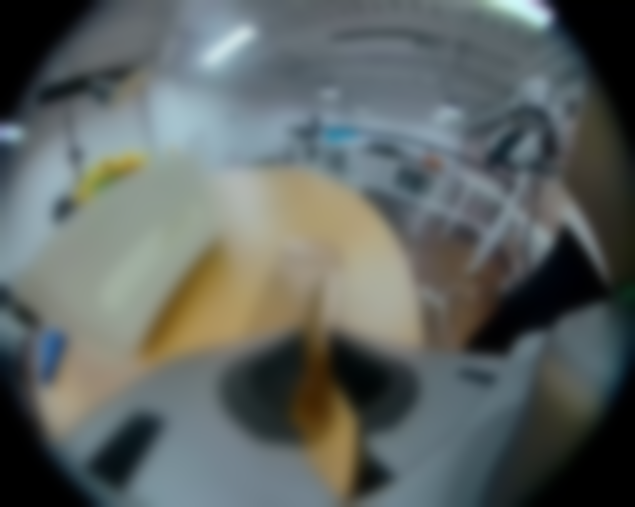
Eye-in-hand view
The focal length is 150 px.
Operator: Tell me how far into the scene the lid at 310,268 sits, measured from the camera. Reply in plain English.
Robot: 17.5cm or so.
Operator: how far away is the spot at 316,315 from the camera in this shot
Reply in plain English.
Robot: 13.7cm or so.
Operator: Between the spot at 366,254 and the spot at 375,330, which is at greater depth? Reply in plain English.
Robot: The spot at 366,254 is farther.
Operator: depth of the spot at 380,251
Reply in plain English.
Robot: The spot at 380,251 sits about 20.9cm away.
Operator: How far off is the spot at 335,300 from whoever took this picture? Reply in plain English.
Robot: That's 14.6cm.
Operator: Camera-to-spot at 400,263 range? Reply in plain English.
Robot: The spot at 400,263 sits about 18.8cm away.
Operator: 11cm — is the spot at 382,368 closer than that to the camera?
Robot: Yes
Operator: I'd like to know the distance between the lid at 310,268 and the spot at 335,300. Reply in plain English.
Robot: 4.9cm
